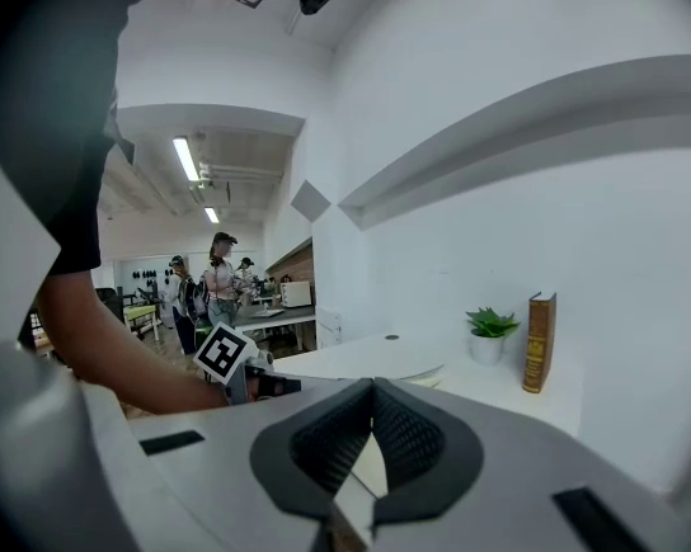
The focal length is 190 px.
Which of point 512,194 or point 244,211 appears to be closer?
point 512,194

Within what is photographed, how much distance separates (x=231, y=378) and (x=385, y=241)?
2.914 feet

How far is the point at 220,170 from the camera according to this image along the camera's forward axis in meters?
2.45

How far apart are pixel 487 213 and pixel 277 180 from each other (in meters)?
3.33

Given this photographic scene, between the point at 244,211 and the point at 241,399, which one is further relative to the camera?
the point at 244,211

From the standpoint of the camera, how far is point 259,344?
303.0 cm

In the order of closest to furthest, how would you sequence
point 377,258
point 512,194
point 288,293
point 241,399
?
point 241,399, point 512,194, point 377,258, point 288,293

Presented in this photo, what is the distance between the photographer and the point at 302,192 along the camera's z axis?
1.15 m

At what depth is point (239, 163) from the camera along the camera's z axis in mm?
2796

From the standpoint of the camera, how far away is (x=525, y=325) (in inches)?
15.76

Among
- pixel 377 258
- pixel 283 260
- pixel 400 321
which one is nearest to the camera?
pixel 400 321

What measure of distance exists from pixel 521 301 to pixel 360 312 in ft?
2.75

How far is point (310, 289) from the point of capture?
2.10 m

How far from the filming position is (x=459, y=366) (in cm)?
48.4

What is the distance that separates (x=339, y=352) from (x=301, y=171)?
104.4cm

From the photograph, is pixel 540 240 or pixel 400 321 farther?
pixel 400 321

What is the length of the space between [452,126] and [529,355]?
64.7 cm

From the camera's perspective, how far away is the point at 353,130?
899 mm

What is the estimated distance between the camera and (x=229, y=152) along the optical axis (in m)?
2.50

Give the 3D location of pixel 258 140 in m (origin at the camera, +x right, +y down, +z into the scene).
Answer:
(-1.274, -1.918, 2.350)

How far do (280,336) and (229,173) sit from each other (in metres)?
2.83

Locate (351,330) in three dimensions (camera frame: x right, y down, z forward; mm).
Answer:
(30, 320, 1093)

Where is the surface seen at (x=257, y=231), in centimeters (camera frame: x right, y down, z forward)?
(-241.5, -121.2, 504.3)
